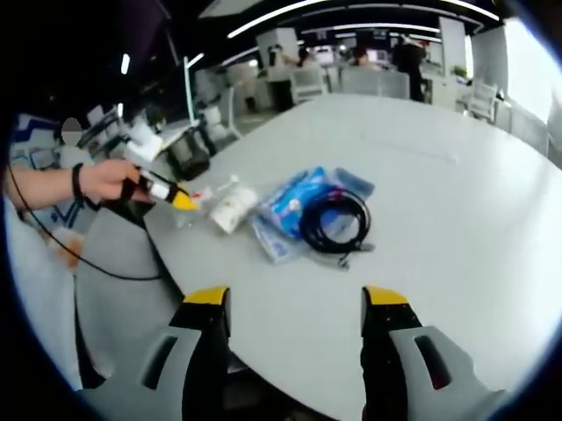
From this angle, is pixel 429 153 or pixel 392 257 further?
pixel 429 153

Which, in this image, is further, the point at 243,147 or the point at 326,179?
the point at 243,147

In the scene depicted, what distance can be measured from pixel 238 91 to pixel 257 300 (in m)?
4.592

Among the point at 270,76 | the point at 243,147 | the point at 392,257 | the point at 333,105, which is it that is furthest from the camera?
the point at 270,76

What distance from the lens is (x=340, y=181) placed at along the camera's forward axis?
0.316m

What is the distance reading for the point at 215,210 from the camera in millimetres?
299

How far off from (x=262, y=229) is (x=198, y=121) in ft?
1.593

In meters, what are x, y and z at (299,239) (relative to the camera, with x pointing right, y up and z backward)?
(0.013, -0.049, -0.272)

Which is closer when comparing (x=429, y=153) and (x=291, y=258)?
(x=291, y=258)

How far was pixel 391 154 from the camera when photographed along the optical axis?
39.8cm

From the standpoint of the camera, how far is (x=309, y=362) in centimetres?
15.4

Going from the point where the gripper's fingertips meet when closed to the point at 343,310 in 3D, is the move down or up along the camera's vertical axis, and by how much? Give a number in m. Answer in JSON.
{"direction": "down", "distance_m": 0.071}

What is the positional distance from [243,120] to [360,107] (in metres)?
3.391

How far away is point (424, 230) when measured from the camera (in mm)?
237

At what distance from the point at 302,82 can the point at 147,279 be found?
2.862 meters

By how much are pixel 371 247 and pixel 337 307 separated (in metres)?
0.096

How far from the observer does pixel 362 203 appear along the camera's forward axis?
27.5 cm

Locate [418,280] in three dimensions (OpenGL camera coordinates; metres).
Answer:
(0.169, -0.098, -0.188)

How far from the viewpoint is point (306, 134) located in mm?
568

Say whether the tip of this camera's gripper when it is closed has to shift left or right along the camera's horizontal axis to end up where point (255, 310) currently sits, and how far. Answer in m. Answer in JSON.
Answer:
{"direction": "left", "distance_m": 0.056}

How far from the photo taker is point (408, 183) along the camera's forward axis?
316mm

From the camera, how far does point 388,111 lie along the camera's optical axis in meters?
0.626

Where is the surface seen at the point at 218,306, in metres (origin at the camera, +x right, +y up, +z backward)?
(-0.037, -0.052, -0.081)

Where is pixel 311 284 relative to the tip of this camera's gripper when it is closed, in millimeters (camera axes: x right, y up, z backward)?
(17, -48, -100)

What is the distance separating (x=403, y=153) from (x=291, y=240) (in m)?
0.356

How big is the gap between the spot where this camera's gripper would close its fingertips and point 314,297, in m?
0.107

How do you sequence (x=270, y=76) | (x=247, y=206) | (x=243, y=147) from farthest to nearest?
(x=270, y=76) > (x=243, y=147) > (x=247, y=206)
